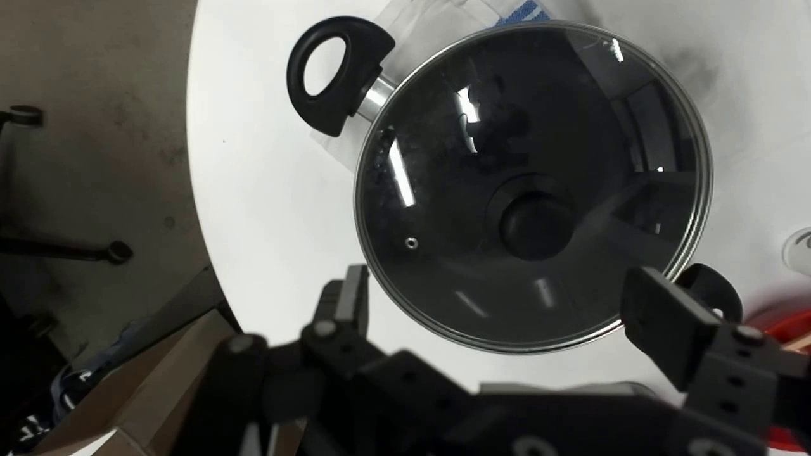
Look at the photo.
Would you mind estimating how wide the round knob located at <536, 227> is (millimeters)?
Best guess: 43 mm.
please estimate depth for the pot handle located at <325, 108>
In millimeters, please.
The camera is 321 mm from the pot handle located at <325, 108>.
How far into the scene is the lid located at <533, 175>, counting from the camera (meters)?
Around 0.304 m.
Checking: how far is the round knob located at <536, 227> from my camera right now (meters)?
0.283 m from the camera.
